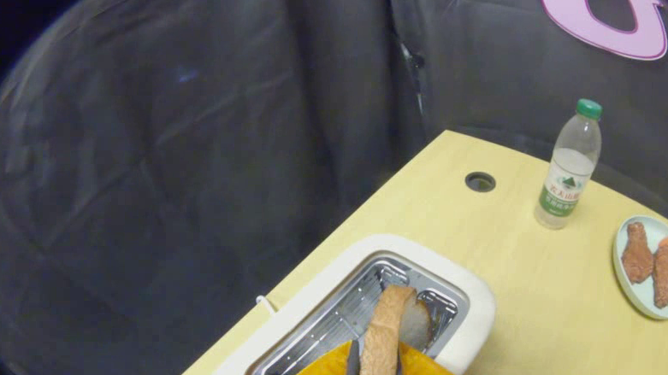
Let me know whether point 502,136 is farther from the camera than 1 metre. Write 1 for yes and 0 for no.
0
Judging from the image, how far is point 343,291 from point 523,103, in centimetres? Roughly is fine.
Straight line: 55 centimetres.
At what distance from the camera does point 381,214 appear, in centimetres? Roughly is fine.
Roughly 44 centimetres.
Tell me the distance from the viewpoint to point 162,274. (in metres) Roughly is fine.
The camera is 0.46 metres from point 162,274.
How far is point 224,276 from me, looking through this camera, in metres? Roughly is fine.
It's about 0.55 metres away.
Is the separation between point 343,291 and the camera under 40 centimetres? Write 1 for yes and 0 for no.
1
